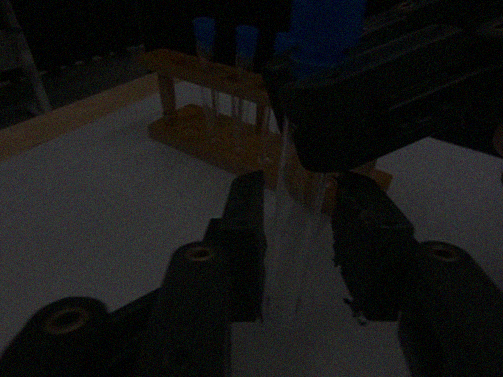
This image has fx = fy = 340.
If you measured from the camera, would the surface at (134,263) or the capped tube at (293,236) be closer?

the capped tube at (293,236)

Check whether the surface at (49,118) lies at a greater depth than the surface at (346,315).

yep

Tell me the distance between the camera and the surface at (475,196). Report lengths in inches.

12.0 in

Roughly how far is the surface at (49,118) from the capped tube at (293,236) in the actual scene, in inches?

17.2 in

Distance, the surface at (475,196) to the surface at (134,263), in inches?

11.7 in

